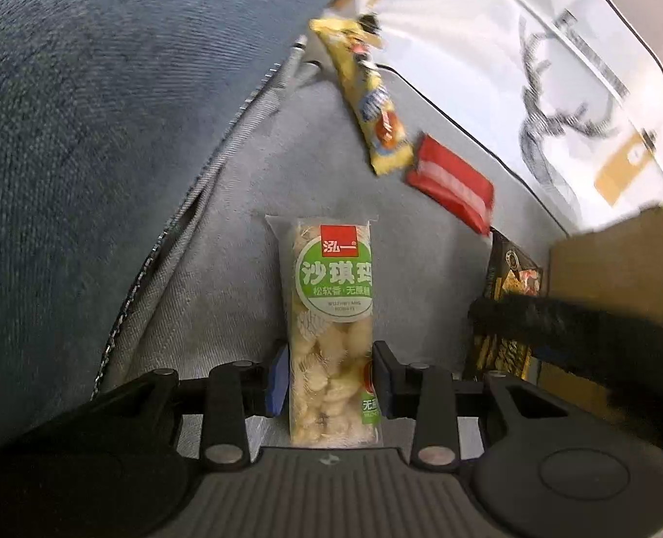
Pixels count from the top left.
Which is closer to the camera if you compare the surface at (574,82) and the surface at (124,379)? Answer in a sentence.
Comparing the surface at (574,82) and the surface at (124,379), the smaller distance from the camera belongs to the surface at (124,379).
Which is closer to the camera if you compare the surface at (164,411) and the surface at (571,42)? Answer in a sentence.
Comparing the surface at (164,411) and the surface at (571,42), the smaller distance from the camera belongs to the surface at (164,411).
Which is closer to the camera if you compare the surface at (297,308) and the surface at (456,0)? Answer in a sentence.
Comparing the surface at (297,308) and the surface at (456,0), the smaller distance from the camera belongs to the surface at (297,308).
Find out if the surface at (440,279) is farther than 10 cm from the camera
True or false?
True.
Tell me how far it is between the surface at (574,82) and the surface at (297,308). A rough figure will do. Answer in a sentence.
The Euclidean distance from the surface at (574,82) to the surface at (297,308) measures 43 cm.
